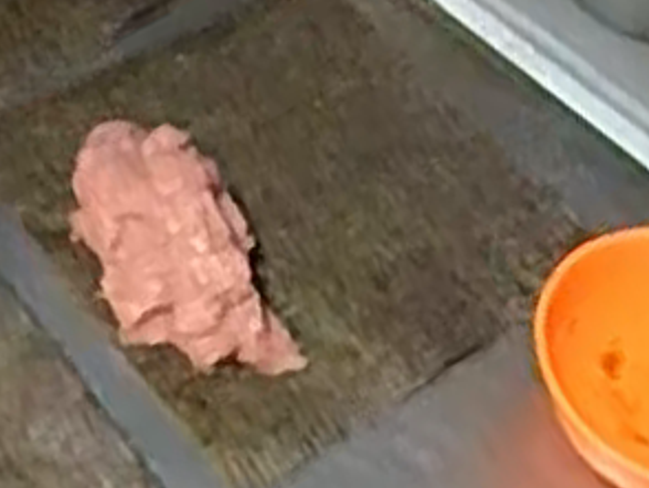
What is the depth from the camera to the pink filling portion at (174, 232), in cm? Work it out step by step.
Edges: (106, 121), (222, 363)
Physical size across the view ≈ 10.4 cm
Size in the image = sqrt((222 - 106)^2 + (363 - 121)^2) = 268 px
Focal length ≈ 1560 px
Depth = focal length * physical size / size in the image = 1560 * 10.4 / 268 = 60.5 cm
